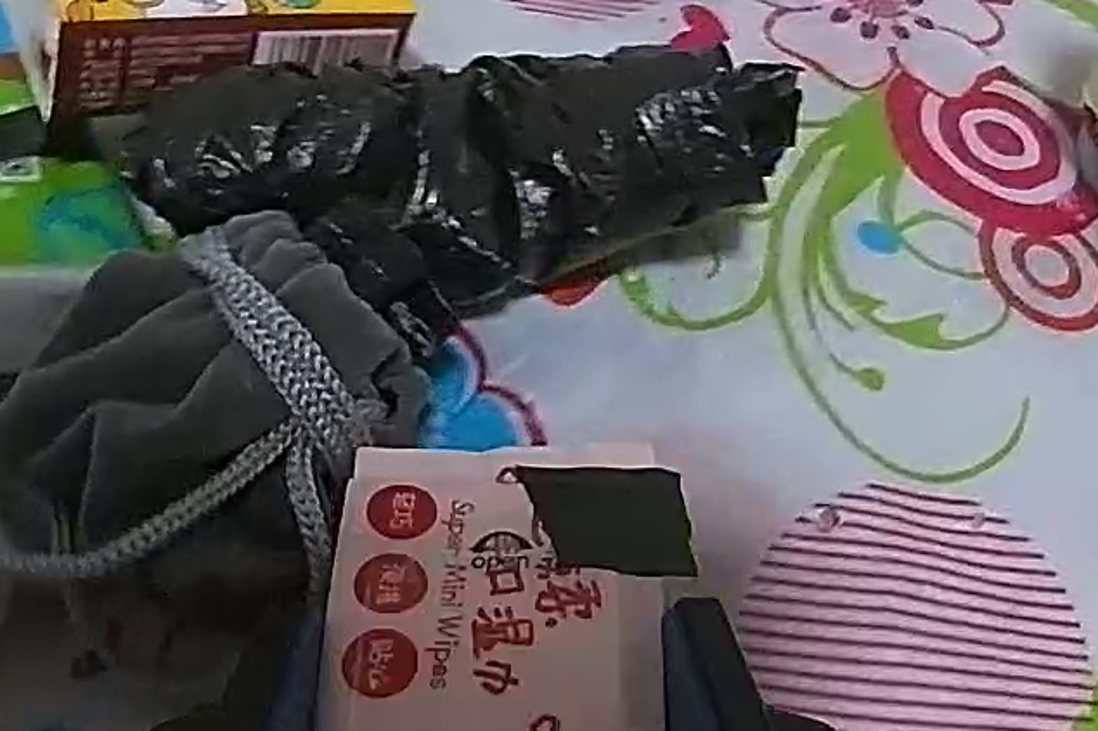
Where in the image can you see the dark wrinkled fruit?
can't see any dark wrinkled fruit
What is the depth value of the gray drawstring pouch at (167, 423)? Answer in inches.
5.1 inches
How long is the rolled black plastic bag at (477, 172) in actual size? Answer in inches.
4.1 inches
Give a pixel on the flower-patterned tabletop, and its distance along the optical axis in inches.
(929, 288), 7.4 inches
